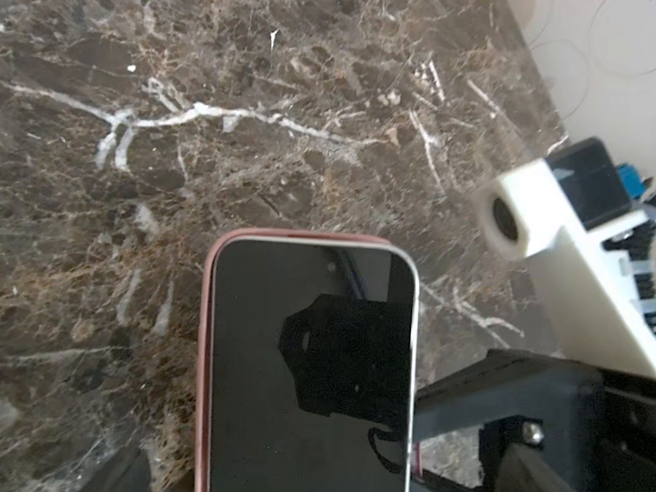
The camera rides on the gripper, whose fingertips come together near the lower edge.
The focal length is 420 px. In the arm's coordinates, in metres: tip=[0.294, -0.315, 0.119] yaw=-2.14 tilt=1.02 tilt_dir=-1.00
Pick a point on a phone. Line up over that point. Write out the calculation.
Phone: at (312, 411)
Where the gripper would land: (214, 466)
Gap right in the image ≈ 0.023 m
Gap up in the image ≈ 0.015 m
Image right, in the arm's axes = (cos(yaw), sin(yaw)) = (cos(-2.14), sin(-2.14)) = (-0.539, -0.842)
Image up, in the arm's axes = (-sin(yaw), cos(yaw)) = (0.842, -0.539)
Move = gap right · image right + gap up · image up = 0.023 · (-0.539, -0.842) + 0.015 · (0.842, -0.539) = (0.000, -0.027) m
Target = tip + move = (0.294, -0.315) + (0.000, -0.027) = (0.294, -0.342) m
Distance to move = √(0.000² + (-0.027)²) = 0.027 m
Already lined up (within 0.02 m)? 0.027 ≥ 0.02, so no
